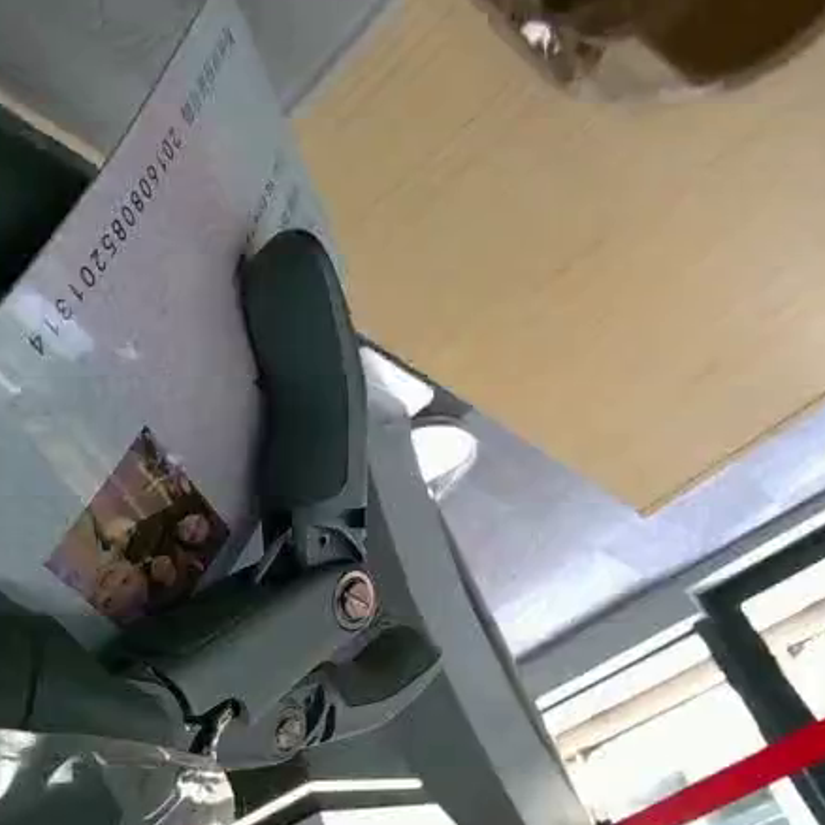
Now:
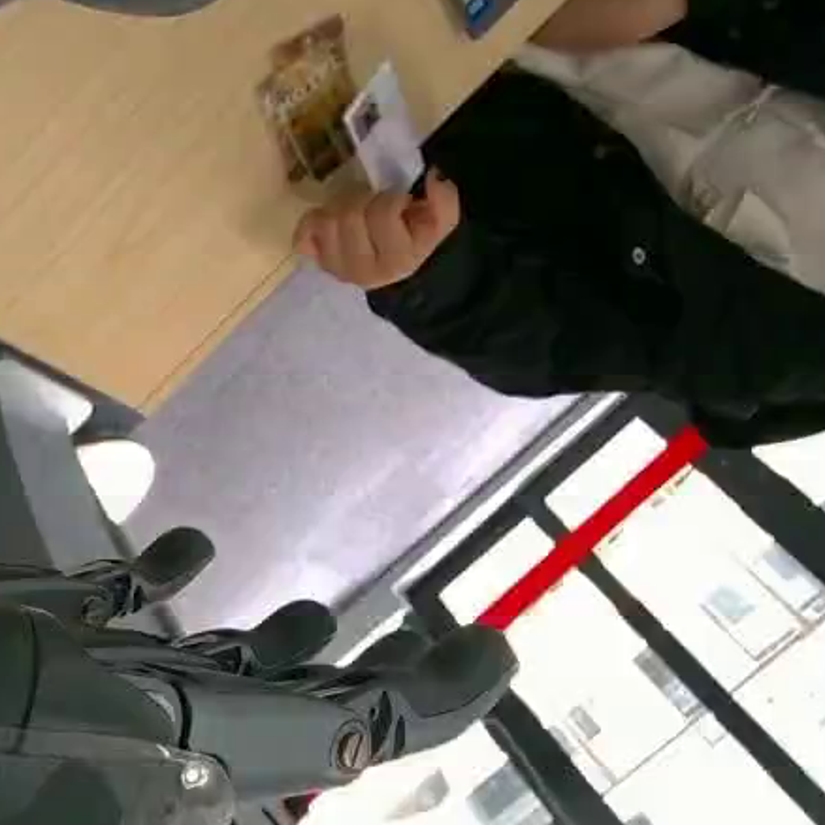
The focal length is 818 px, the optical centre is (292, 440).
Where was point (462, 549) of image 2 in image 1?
[781, 557]
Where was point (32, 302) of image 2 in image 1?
[598, 425]
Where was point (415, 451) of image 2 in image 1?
[751, 454]
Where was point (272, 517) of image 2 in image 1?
[579, 509]
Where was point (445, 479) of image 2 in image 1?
[776, 486]
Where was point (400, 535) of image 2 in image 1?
[709, 538]
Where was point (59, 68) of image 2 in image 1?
[756, 198]
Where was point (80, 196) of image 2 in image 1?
[700, 324]
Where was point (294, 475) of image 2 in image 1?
hidden
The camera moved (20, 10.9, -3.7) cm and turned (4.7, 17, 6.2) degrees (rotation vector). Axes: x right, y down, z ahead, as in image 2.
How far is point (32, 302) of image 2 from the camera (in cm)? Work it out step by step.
Same point in image 1: (598, 425)
Lens distortion: small
Without the rotation = (598, 425) rotated by (-4.7, -17, -6.2) degrees = (343, 473)
Disparity in x = 343 - 32 = 311 px
Pixels from centre = 343 - 292 = 51 px
Depth = (focal length · move right - pixels from centre · move ahead) / disparity = (818 · 20 - 51 · (-3.7)) / 311 = (16360 - (-188.7)) / 311 = 16548.7 / 311 = 53.2 cm
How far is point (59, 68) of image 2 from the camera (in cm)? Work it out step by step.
Same point in image 1: (756, 198)
Lens distortion: small
Without the rotation = (756, 198) rotated by (-4.7, -17, -6.2) degrees = (448, 261)
Disparity in x = 448 - 59 = 389 px
Pixels from centre = 448 - 292 = 156 px
Depth = (focal length · move right - pixels from centre · move ahead) / disparity = (818 · 20 - 156 · (-3.7)) / 389 = (16360 - (-577.2)) / 389 = 16937.2 / 389 = 43.5 cm
